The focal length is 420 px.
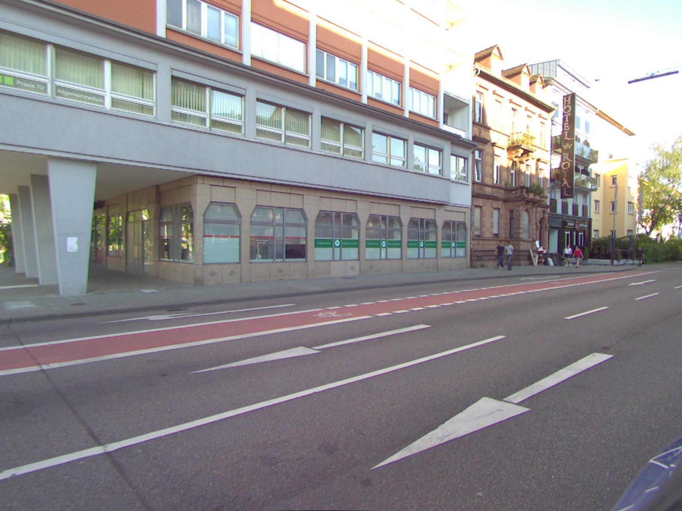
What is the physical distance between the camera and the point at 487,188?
1187 inches

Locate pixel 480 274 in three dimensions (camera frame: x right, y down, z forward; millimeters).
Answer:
(7635, 966, 23560)

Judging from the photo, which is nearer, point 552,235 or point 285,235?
point 285,235

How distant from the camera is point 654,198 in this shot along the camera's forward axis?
49.5m

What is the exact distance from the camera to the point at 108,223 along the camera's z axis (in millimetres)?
24583

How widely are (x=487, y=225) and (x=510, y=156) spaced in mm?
5948

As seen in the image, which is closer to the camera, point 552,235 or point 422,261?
point 422,261

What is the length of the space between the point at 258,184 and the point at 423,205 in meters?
11.2

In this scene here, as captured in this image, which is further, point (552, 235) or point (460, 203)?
point (552, 235)

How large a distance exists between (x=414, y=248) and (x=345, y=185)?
6.70 metres

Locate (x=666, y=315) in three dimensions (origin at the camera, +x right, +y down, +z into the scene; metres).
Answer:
(7.25, 1.28, 9.79)

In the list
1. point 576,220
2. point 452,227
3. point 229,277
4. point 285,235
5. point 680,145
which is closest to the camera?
point 229,277

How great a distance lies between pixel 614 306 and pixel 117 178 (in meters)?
17.3

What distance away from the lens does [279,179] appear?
17.5 m

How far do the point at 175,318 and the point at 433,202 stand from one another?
1902cm

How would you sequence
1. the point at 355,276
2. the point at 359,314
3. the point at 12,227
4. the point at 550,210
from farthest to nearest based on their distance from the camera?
the point at 550,210 > the point at 12,227 > the point at 355,276 > the point at 359,314

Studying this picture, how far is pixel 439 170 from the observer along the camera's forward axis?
2595cm

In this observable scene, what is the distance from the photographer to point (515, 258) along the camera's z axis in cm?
3164

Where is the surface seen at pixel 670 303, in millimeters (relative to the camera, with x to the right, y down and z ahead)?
(8914, 1263, 11882)

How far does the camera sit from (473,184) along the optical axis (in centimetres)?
2884

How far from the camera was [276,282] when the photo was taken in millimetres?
16548

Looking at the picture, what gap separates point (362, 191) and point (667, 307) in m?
13.1

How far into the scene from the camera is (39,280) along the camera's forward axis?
15.6m
